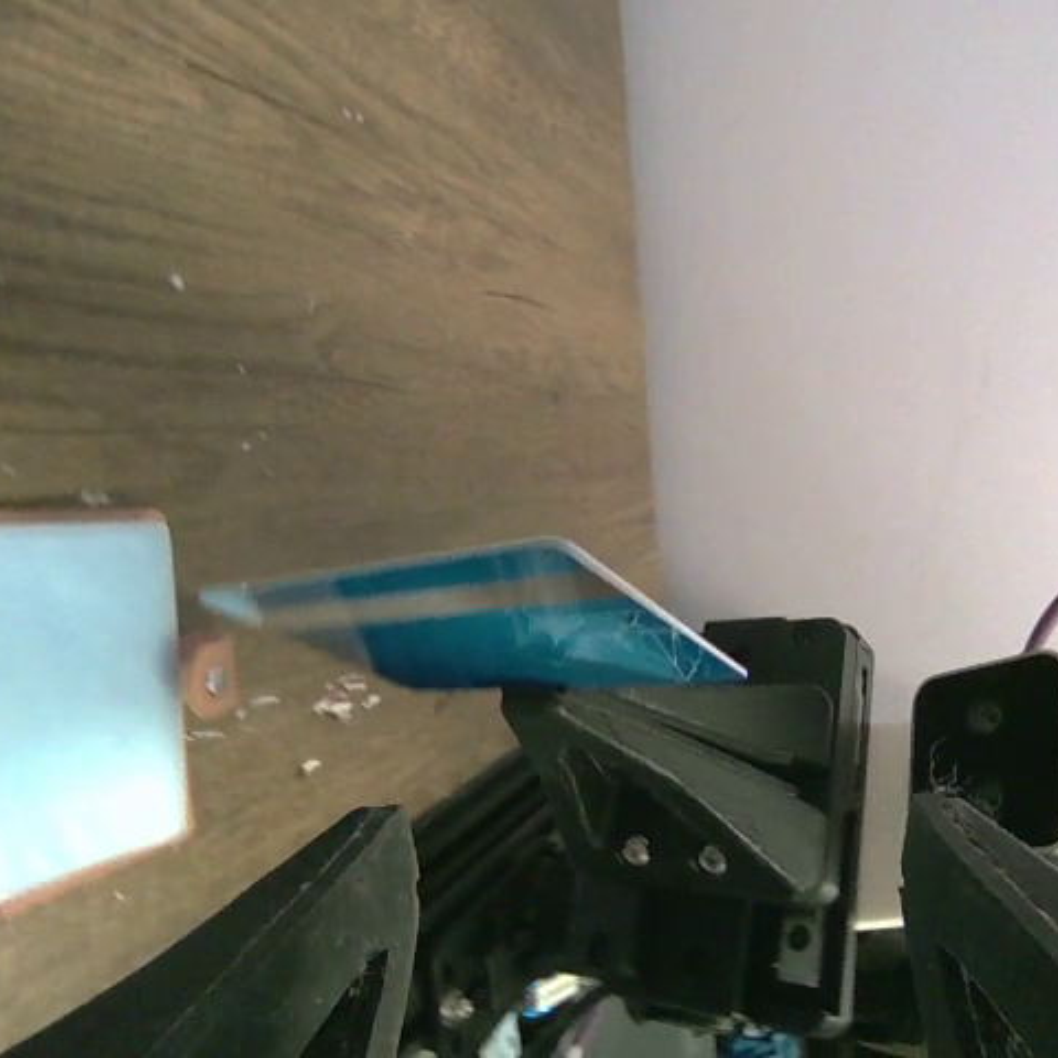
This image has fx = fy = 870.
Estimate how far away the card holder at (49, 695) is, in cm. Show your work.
Actual size ~ 10.1 cm
Edges: (66, 510), (66, 884)
Apparent size = 884 - 510 = 374 px
Depth = focal length * actual size / apparent size = 870 * 10.1 / 374 = 23.5 cm
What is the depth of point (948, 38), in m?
0.640
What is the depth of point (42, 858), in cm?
22.4
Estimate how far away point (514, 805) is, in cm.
47.5
